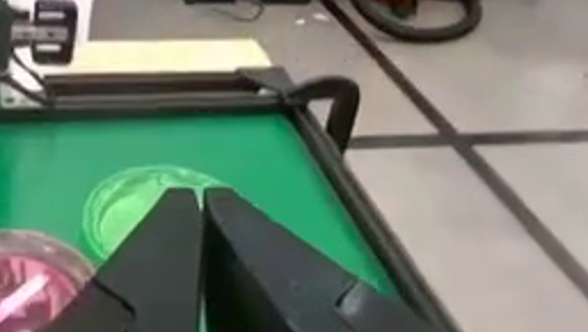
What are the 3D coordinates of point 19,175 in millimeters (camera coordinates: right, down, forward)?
(-264, 11, 687)

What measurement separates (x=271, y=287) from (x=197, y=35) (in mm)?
2905

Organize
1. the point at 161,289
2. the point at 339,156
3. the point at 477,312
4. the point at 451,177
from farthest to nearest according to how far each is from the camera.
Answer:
the point at 451,177, the point at 477,312, the point at 339,156, the point at 161,289

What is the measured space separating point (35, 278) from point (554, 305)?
5.609ft

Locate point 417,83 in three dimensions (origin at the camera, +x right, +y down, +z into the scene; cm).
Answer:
(44.0, -31.3, 291.4)

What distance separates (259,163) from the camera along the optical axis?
786 mm

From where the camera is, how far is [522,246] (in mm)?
2236

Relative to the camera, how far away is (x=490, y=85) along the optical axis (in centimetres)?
300.8

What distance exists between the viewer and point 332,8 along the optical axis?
3.338 metres

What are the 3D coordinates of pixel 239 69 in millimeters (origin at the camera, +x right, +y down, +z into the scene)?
(-68, -117, 906)

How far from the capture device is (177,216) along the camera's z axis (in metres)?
0.094

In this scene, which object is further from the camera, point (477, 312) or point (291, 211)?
point (477, 312)

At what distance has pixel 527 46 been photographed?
3375mm

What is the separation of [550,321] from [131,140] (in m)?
1.510

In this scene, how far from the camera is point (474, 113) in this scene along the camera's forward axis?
9.176ft

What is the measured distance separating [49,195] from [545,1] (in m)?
3.570

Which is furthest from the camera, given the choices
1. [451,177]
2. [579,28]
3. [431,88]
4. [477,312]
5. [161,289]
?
[579,28]

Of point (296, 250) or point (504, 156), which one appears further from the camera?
point (504, 156)

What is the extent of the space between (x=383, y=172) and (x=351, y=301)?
232.3cm

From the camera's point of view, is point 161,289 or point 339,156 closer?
point 161,289

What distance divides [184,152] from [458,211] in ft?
5.350

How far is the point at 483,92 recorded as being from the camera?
2944 millimetres

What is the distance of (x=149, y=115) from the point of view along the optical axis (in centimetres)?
81.1
